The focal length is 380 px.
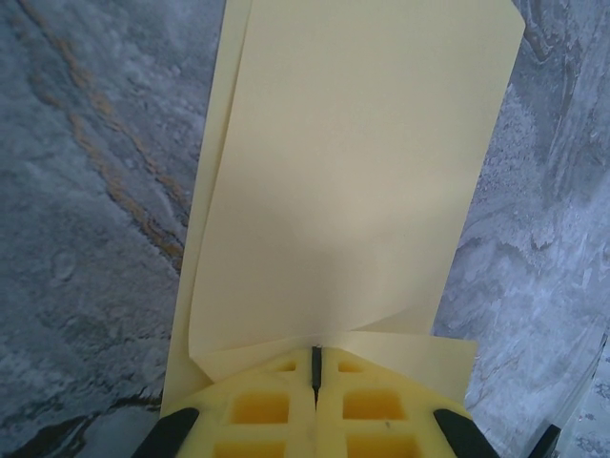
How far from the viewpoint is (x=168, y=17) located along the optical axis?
5.1 centimetres

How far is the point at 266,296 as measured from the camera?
0.078 metres

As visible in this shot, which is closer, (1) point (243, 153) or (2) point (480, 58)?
(1) point (243, 153)

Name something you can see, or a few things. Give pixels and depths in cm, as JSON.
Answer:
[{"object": "folded sheet", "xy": [353, 172], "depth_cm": 8.5}]

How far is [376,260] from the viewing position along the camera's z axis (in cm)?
10.1

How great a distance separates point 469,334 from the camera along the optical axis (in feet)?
0.540

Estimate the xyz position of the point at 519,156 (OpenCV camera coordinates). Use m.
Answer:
(0.083, -0.029, 0.146)

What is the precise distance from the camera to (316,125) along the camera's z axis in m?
0.074

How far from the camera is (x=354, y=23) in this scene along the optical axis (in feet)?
0.239

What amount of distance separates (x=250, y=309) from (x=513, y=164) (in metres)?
0.121

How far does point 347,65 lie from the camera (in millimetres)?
75

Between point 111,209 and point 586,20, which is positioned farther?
point 586,20

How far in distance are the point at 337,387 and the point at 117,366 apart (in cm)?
3.9

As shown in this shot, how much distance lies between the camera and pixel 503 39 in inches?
4.44

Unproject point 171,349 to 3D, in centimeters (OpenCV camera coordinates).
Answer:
(-2.5, 2.2, 6.7)

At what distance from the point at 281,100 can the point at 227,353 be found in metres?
0.050

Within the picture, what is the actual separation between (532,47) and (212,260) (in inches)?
5.13

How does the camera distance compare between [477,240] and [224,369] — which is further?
[477,240]
